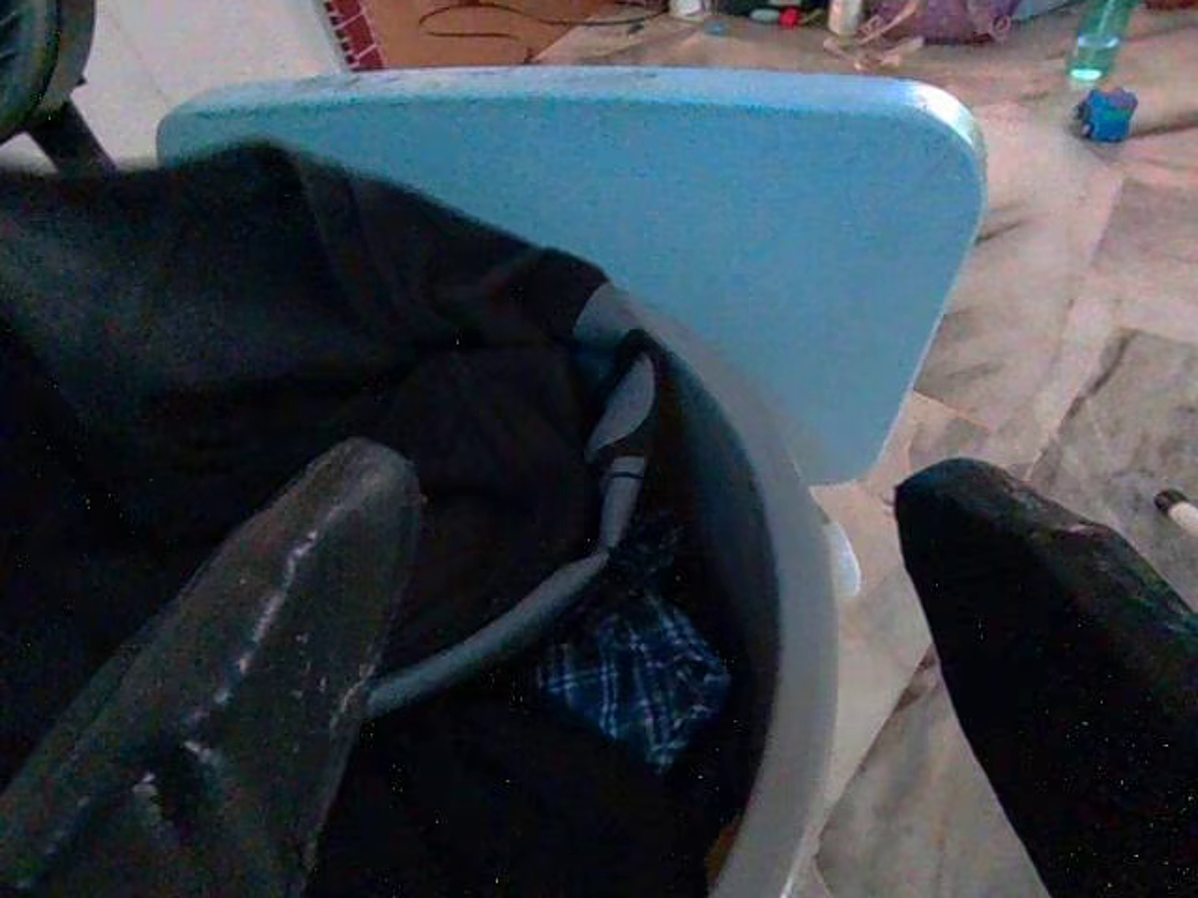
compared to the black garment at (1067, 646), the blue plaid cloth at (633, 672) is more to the left in this shot.
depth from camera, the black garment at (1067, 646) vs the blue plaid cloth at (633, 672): closer
